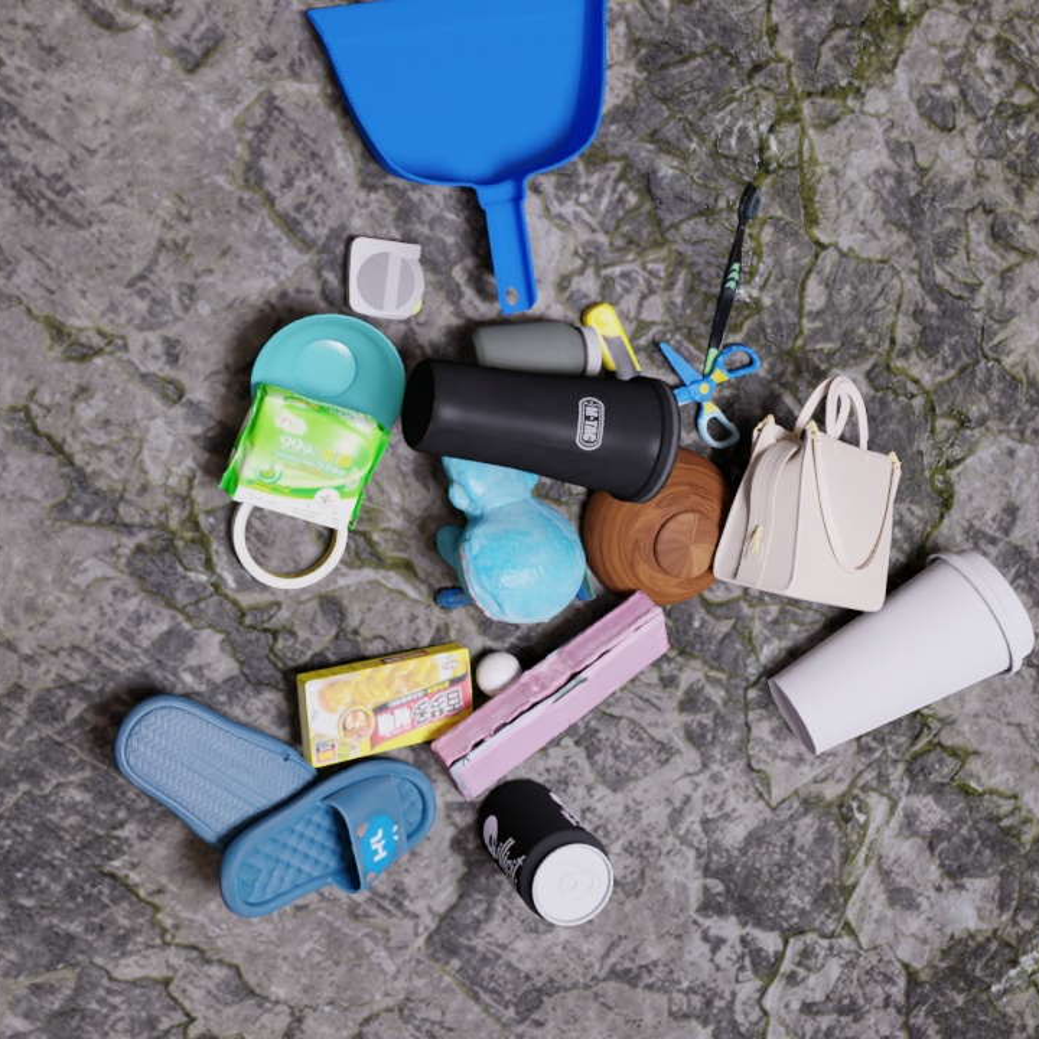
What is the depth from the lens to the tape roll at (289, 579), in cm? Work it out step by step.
Edge pixels: (230, 526), (344, 554)
True span across the line of sight ≈ 9.7 cm
Apparent span = √((344 − 230)² + (554 − 526)²) = 117 px
Focal length ≈ 1320 px
Distance = focal length × true span ÷ apparent span = 1320 × 9.7 ÷ 117 = 109.4 cm
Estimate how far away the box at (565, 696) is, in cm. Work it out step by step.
Edge pixels: (449, 775), (661, 611)
True span across the line of sight ≈ 23.5 cm
Apparent span = √((661 − 449)² + (775 − 611)²) = 268 px
Distance = focal length × true span ÷ apparent span = 1320 × 23.5 ÷ 268 = 115.7 cm
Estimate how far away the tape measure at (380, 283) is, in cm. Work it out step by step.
Edge pixels: (386, 239), (387, 319)
True span across the line of sight ≈ 6.6 cm
Apparent span = √((387 − 386)² + (319 − 239)²) = 80 px
Distance = focal length × true span ÷ apparent span = 1320 × 6.6 ÷ 80 = 108.9 cm
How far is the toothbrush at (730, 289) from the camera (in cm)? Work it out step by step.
Edge pixels: (753, 183), (706, 375)
True span across the line of sight ≈ 17.6 cm
Apparent span = √((753 − 706)² + (375 − 183)²) = 198 px
Distance = focal length × true span ÷ apparent span = 1320 × 17.6 ÷ 198 = 117.3 cm
